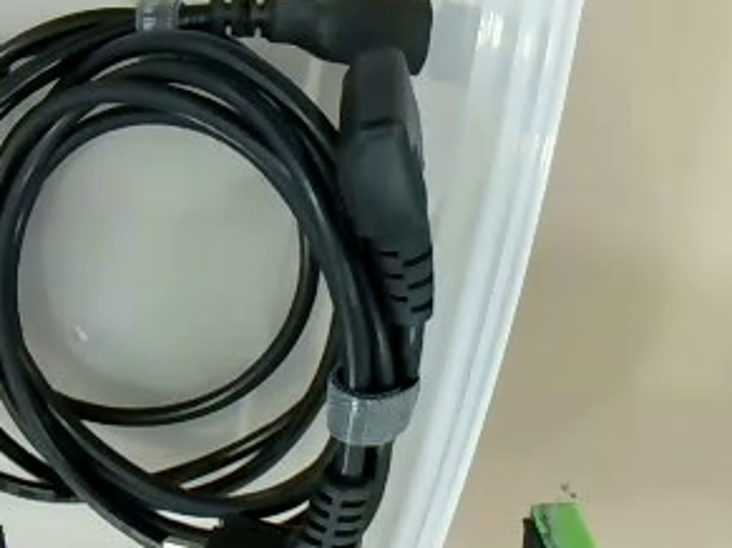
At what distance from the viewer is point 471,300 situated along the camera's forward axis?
19.1 centimetres

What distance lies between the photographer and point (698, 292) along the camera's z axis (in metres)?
0.313

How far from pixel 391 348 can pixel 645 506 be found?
189 mm

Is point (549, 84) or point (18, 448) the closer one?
point (549, 84)

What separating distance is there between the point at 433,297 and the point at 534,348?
129 millimetres

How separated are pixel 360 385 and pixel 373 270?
0.026 metres

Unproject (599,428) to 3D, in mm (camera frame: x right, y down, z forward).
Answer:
(86, 56, 324)

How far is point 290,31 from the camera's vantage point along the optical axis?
0.798ft

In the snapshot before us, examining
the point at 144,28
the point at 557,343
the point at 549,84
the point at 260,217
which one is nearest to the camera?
the point at 549,84

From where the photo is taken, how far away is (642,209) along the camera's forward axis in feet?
0.996

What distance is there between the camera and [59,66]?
0.237 m

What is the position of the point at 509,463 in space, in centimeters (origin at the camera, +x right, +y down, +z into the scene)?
(5.3, 6.9, 32.5)

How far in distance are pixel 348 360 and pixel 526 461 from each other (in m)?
0.151

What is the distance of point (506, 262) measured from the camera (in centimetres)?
19.0

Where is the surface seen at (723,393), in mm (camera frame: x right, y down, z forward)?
(135, 43, 324)

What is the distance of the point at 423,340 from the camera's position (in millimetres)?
196

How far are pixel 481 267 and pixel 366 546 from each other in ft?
0.242

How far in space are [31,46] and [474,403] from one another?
15.3cm

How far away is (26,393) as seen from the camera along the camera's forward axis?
10.56 inches

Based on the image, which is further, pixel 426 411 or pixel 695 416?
pixel 695 416

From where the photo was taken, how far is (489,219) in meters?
0.186

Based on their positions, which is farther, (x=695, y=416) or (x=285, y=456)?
(x=695, y=416)

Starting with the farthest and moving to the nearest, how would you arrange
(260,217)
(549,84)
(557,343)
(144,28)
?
(557,343) > (260,217) > (144,28) > (549,84)
